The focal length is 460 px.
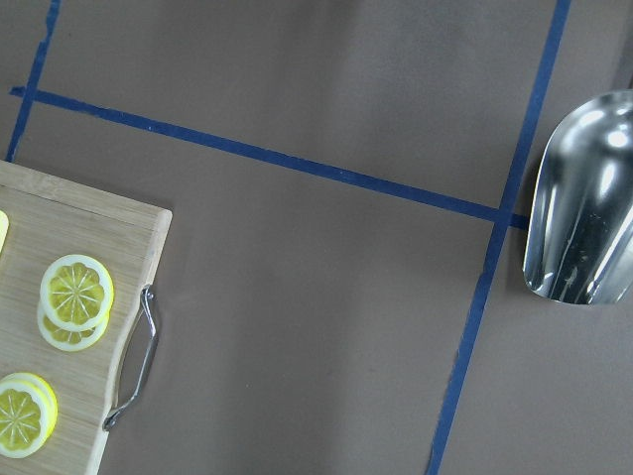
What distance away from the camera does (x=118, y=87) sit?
38.2 cm

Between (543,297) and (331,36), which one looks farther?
(331,36)

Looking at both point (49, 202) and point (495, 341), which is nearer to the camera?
point (495, 341)

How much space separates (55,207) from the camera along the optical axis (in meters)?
0.367

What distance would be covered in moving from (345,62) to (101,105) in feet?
0.674

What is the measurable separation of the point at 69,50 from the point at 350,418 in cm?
38.1

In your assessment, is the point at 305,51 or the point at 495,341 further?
the point at 305,51

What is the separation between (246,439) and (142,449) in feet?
0.283

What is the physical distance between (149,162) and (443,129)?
23.7cm

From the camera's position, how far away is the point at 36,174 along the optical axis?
1.213 ft

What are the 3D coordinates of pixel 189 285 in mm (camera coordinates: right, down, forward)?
(-103, 38, 370)

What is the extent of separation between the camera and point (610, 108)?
0.306 metres

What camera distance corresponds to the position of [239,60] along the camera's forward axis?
14.59 inches

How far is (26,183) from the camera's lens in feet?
1.215

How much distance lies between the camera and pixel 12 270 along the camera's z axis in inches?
14.48

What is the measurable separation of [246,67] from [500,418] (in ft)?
1.097

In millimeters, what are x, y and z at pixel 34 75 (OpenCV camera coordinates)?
(-241, -138, 391)

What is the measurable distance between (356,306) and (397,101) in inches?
6.39

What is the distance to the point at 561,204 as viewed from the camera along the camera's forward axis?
1.051 ft

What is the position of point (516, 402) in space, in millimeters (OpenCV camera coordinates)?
(148, 122, 339)

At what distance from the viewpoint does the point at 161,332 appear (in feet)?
1.216
